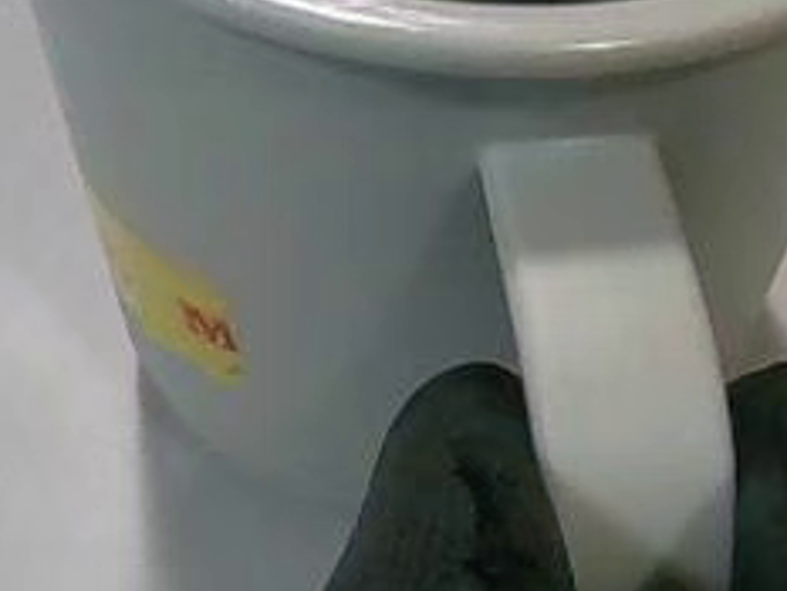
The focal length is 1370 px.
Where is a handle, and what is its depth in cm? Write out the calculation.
Position in the image: (616, 349)
Edge pixels: (539, 443), (724, 405)
Apparent size = √((724 − 539)² + (443 − 405)²) = 189 px
Real size ≈ 1.1 cm
Depth = focal length × real size / apparent size = 1370 × 1.1 / 189 = 8.0 cm
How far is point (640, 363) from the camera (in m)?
0.079
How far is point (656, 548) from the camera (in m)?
0.076
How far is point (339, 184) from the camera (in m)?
0.100
